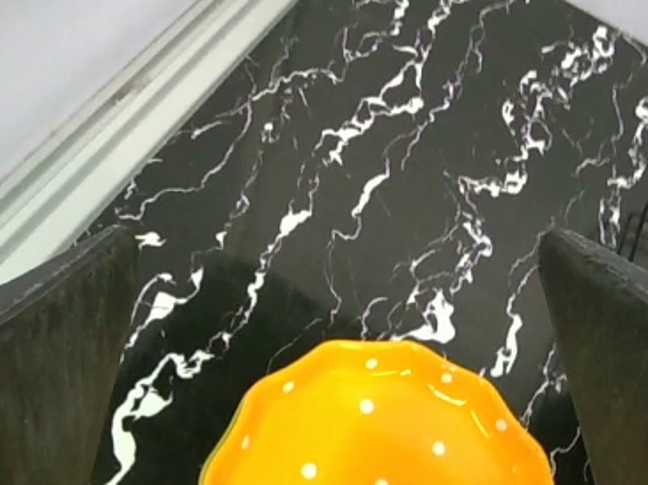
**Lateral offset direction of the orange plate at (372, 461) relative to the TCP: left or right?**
Going by the photo, right.

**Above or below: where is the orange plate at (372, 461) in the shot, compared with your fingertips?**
The orange plate at (372, 461) appears below the fingertips in the shot.

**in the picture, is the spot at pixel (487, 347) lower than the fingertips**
Yes.

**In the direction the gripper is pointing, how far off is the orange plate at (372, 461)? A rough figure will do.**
4 cm more.

